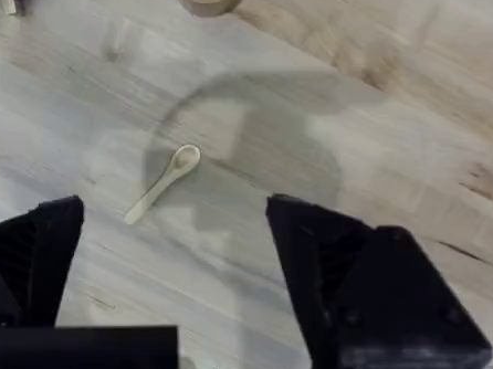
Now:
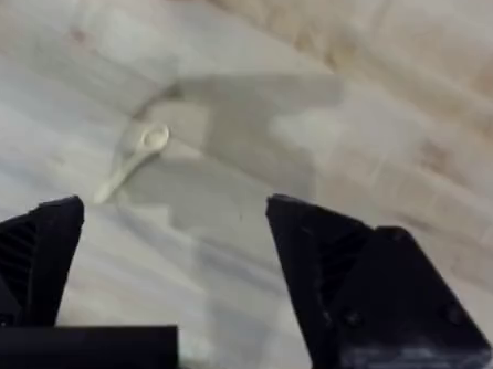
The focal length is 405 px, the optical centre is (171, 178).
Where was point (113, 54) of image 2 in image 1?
[144, 75]
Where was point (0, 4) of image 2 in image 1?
[36, 28]
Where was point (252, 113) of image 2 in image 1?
[286, 132]
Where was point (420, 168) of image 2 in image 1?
[469, 190]
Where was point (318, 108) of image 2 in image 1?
[357, 127]
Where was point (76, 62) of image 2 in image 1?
[109, 83]
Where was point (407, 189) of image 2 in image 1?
[454, 212]
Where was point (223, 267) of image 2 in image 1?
[256, 290]
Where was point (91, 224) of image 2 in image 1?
[122, 244]
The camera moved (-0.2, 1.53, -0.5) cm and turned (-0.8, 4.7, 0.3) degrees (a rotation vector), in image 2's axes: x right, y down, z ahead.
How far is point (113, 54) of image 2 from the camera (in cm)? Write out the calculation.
In image 1: (144, 75)
Lens distortion: small
With the camera's turn undone = (144, 75) rotated by (0.8, -4.7, -0.3) degrees = (110, 68)
Disparity in y = 68 - 54 = 14 px
Pixels from centre = 68 - 178 = -110 px
Depth = (focal length × move down - pixels from centre × move ahead) / disparity = (405 × 1.53 - (-110) × (-0.5)) / 14 = (619.65 - 55) / 14 = 564.65 / 14 = 40.3 cm
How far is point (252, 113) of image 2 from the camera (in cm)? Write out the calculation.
In image 1: (286, 132)
Lens distortion: small
With the camera's turn undone = (286, 132) rotated by (0.8, -4.7, -0.3) degrees = (251, 127)
Disparity in y = 127 - 113 = 14 px
Pixels from centre = 127 - 178 = -51 px
Depth = (focal length × move down - pixels from centre × move ahead) / disparity = (405 × 1.53 - (-51) × (-0.5)) / 14 = (619.65 - 25.5) / 14 = 594.15 / 14 = 42.4 cm
